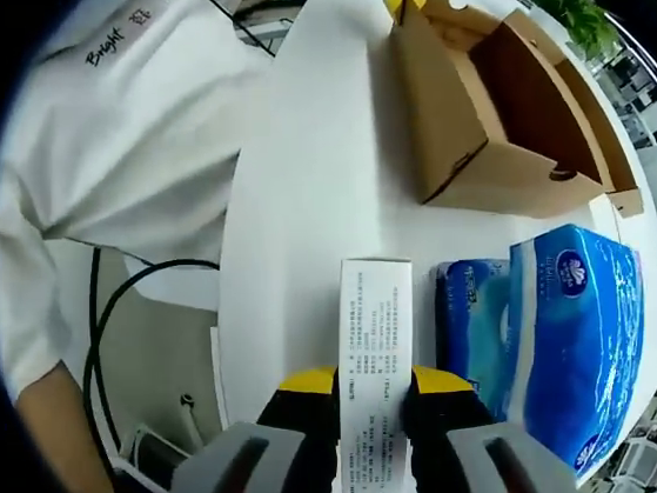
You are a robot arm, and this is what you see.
Q: is pixel x=507, y=330 more distant from the lens than pixel x=346, y=458
A: Yes
Q: Between pixel x=307, y=208 and pixel x=346, y=458, how far is it (millimeters)? Digits only.
A: 158
Q: Find the distance between pixel x=307, y=208 and the camera. Report lengths in millimeters. Digits only.
A: 183
Q: Which of these is closer to the viewer: pixel x=563, y=258 or pixel x=414, y=148?
A: pixel x=563, y=258
Q: Need depth of pixel x=346, y=187 from the camera. Report lengths in millimeters. Digits only.
A: 188
Q: please estimate depth for pixel x=270, y=306
Report lengths in millimeters. Digits only.
A: 165
Q: How far apart, point to point, are pixel x=507, y=330 and pixel x=414, y=148 (millimeters)? Digits only.
A: 168
